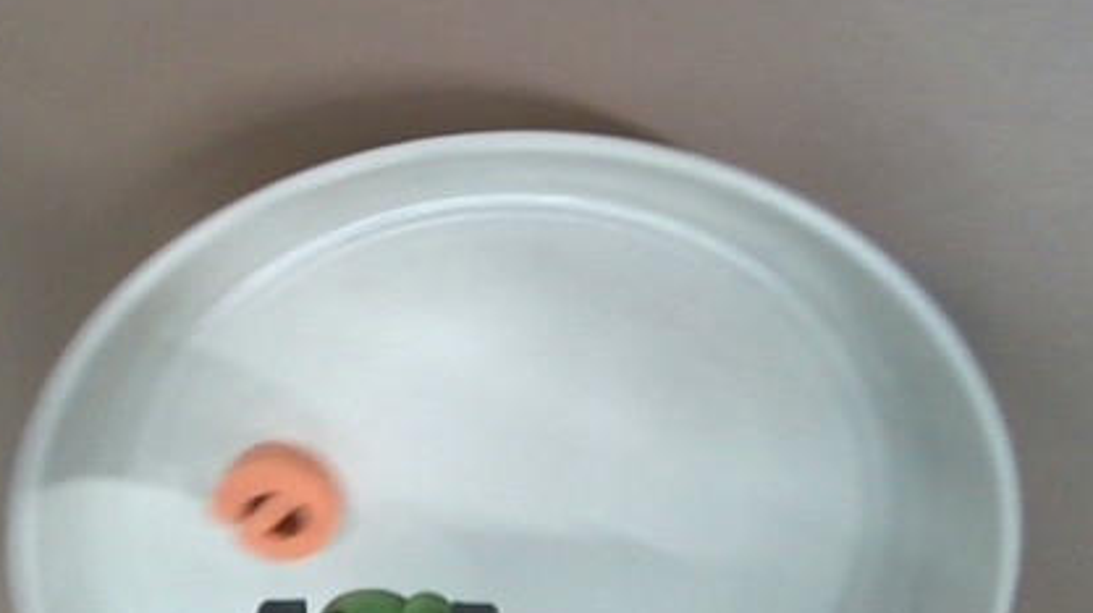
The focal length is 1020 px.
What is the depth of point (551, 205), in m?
0.185
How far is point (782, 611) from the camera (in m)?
0.223
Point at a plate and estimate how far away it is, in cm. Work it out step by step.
Location: (619, 399)
Endpoints: (32, 419), (1018, 508)
Size in the image = √((1018 - 32)² + (508 - 419)²) = 990 px
Actual size ≈ 18.6 cm
Distance = focal length · actual size / size in the image = 1020 · 18.6 / 990 = 19.2 cm
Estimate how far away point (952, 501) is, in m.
0.198
